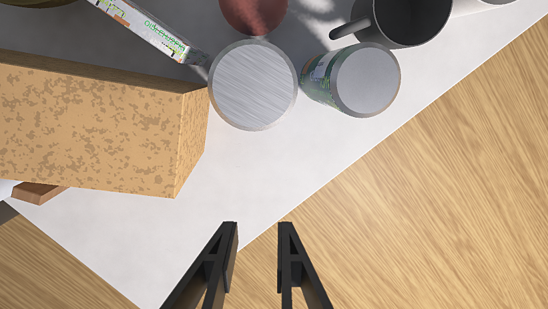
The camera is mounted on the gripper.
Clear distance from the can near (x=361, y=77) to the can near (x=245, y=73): 2.0 cm
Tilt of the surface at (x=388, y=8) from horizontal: 0 degrees
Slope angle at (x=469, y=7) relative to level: 88 degrees
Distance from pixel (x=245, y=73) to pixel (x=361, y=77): 8.1 cm
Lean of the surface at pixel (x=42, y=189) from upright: 0 degrees
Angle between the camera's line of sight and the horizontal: 73 degrees
